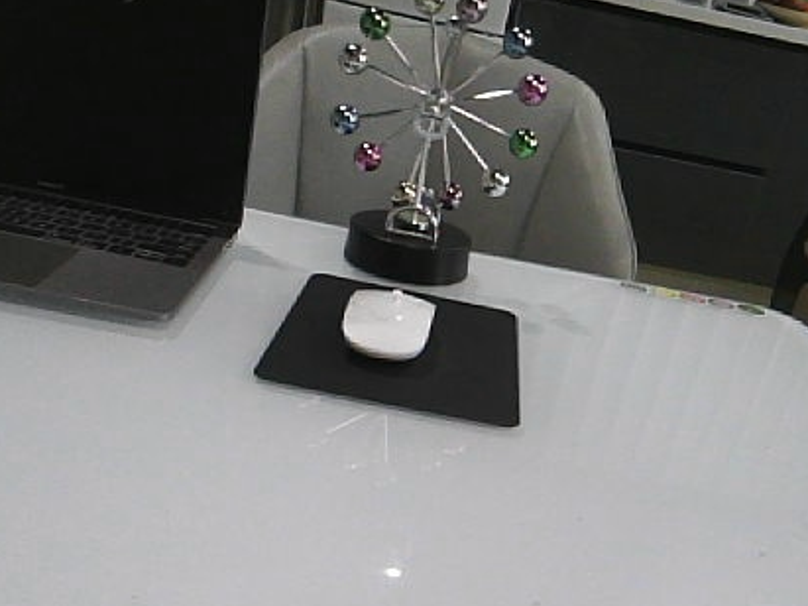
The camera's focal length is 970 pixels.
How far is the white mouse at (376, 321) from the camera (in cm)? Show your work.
True size ≈ 5.7 cm
Edges: (344, 313), (428, 334)
Apparent size = √((428 - 344)² + (334 - 313)²) = 87 px
Depth = focal length · true size / apparent size = 970 · 5.7 / 87 = 63.6 cm
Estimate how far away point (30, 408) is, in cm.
49.6
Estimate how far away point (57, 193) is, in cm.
77.6
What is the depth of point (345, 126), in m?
0.771
